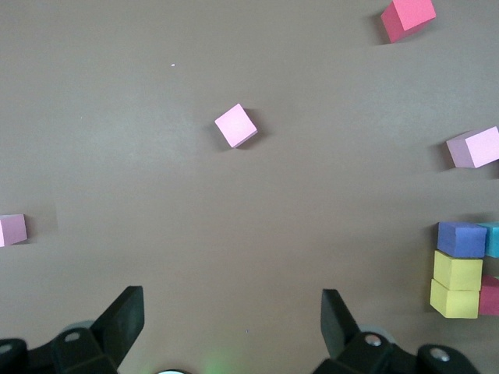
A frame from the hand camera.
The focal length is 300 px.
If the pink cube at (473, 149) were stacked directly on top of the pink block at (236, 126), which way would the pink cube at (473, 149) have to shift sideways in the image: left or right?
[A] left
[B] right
[A]
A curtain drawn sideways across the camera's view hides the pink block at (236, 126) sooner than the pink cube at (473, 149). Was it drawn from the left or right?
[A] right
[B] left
[B]
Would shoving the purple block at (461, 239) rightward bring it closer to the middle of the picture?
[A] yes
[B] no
[B]
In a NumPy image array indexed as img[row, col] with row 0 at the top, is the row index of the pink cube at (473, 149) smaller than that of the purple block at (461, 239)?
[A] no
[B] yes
[B]
